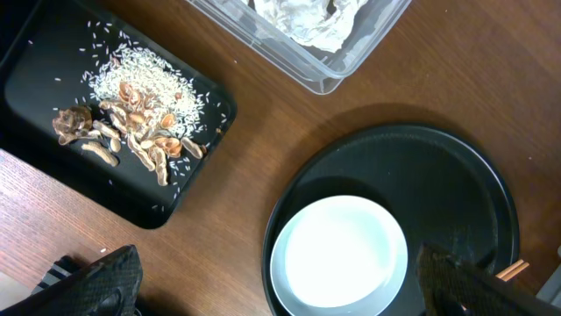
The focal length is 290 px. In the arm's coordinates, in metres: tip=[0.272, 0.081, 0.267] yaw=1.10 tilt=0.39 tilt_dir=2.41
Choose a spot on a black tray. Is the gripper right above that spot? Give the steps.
Black tray: pixel (44, 57)
Going straight down, the gripper lands at: (258, 166)
Error right in the picture: about -0.250 m
Error up in the picture: about 0.129 m
Picture right, in the arm's axes = (cos(yaw), sin(yaw)) = (cos(1.10), sin(1.10)) = (0.454, 0.891)
Picture up, in the arm's axes = (-sin(yaw), cos(yaw)) = (-0.891, 0.454)
Move = error right * picture right + error up * picture up = -0.250 * (0.454, 0.891) + 0.129 * (-0.891, 0.454) = (-0.228, -0.164) m
Goal = tip + move = (0.272, 0.081) + (-0.228, -0.164) = (0.044, -0.083) m
Distance to move = sqrt((-0.228)^2 + (-0.164)^2) = 0.281 m
Lined up (within 0.02 m)? 0.281 >= 0.02, so no
